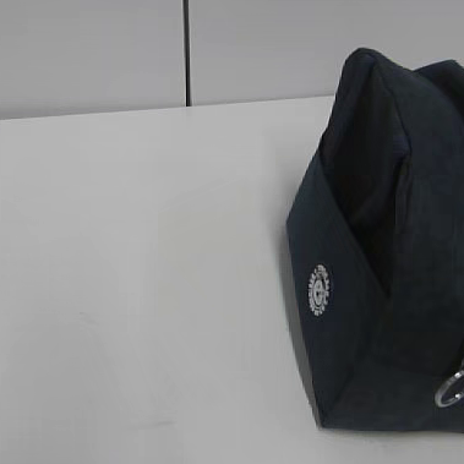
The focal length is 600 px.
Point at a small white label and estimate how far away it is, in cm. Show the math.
Pixel: (318, 288)
Edge pixels: (319, 265), (319, 315)
Apparent span = 315 - 265 = 50 px
True span ≈ 3.4 cm
Distance from the camera = focal length × true span / apparent span = 600 × 3.4 / 50 = 40.8 cm
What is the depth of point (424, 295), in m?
0.32
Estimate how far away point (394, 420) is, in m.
0.37
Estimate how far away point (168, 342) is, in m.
0.45
